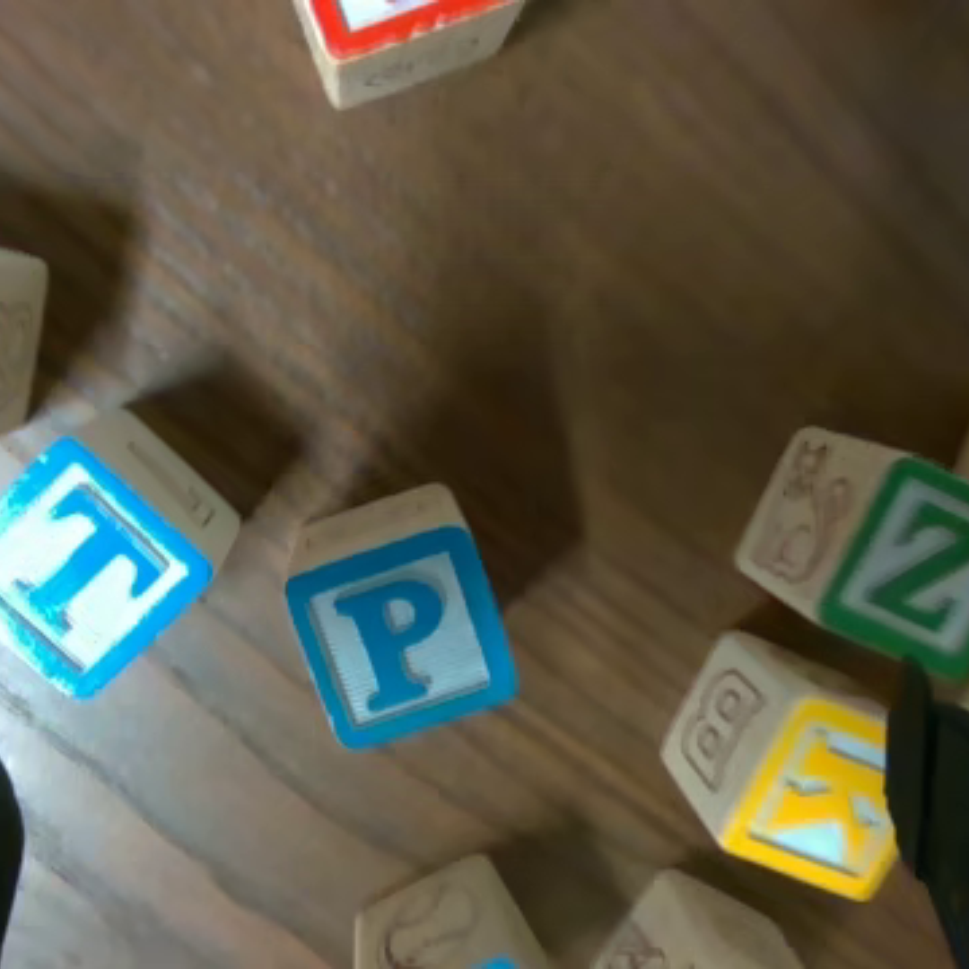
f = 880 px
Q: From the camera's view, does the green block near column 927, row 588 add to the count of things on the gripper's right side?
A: yes
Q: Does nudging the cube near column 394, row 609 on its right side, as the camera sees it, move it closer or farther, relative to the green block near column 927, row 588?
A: farther
